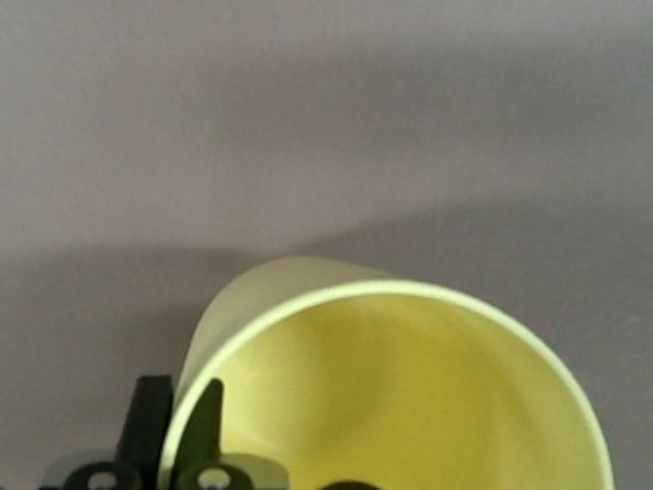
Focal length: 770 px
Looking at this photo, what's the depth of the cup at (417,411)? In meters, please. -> 0.195m.
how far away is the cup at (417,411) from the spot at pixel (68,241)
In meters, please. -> 0.106m.
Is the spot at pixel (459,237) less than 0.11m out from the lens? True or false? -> False.
